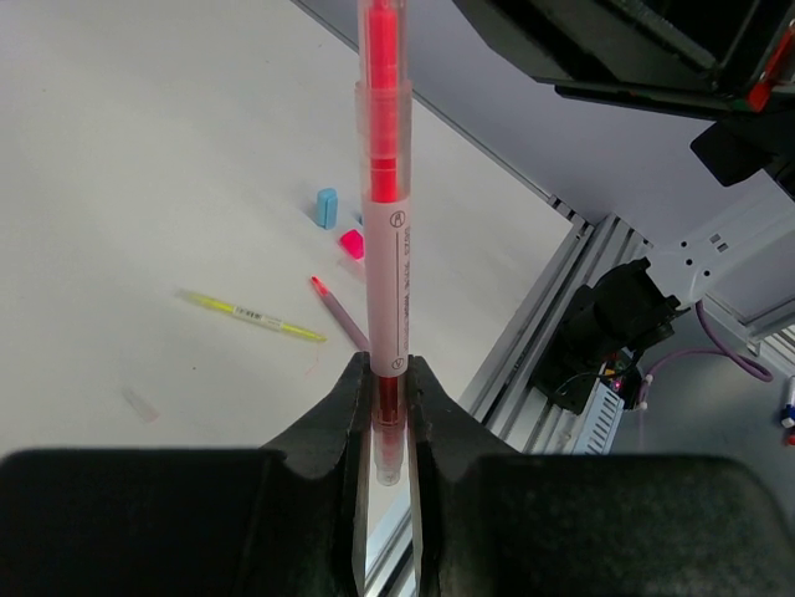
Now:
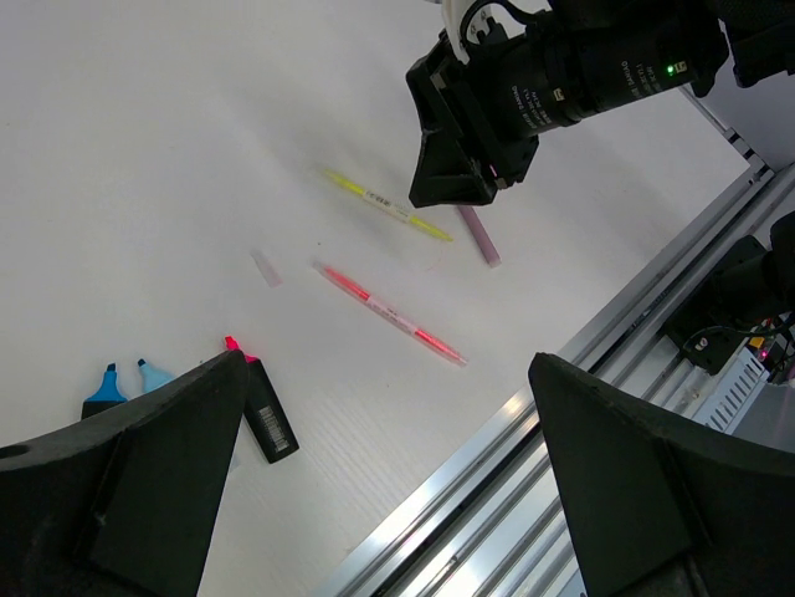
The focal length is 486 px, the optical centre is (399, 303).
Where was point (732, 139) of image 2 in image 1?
[555, 205]
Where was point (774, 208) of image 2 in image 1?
[600, 256]
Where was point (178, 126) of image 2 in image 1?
[25, 275]
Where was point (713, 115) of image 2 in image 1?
[537, 186]
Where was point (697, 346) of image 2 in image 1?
[560, 391]
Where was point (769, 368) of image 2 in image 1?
[623, 396]
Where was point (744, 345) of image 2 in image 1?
[599, 381]
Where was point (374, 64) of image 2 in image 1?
[227, 185]
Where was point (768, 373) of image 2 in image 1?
[623, 401]
